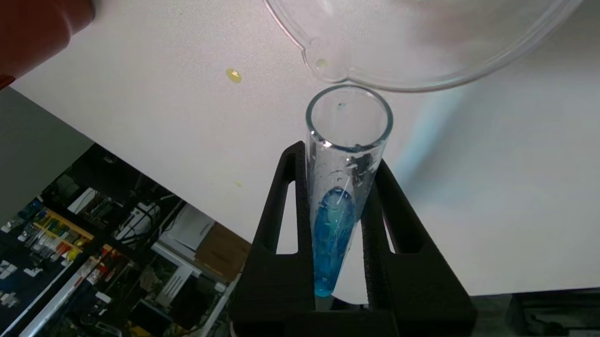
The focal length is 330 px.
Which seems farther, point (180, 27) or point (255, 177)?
point (255, 177)

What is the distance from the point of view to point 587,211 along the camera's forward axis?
0.158 m

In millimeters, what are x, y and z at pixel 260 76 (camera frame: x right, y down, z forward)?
(-24, -56, 197)

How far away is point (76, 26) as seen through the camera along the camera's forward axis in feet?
0.693

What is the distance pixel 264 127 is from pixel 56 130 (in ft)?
2.138

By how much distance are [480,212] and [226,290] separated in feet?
8.962

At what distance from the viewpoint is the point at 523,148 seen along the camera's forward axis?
149 mm

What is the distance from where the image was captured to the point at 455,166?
0.582ft

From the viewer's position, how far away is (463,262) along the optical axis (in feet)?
0.799

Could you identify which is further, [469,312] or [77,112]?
[77,112]

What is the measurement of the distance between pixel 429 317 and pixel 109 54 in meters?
0.289

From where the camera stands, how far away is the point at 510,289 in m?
0.241

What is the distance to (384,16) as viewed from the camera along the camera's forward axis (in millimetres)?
134

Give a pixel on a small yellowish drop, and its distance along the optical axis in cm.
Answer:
(233,76), 20.8 cm

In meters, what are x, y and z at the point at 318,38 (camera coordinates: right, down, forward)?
(0.007, -0.046, 0.114)

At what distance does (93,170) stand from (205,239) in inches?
41.18

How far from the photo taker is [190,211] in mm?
2701

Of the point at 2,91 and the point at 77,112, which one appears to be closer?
the point at 77,112
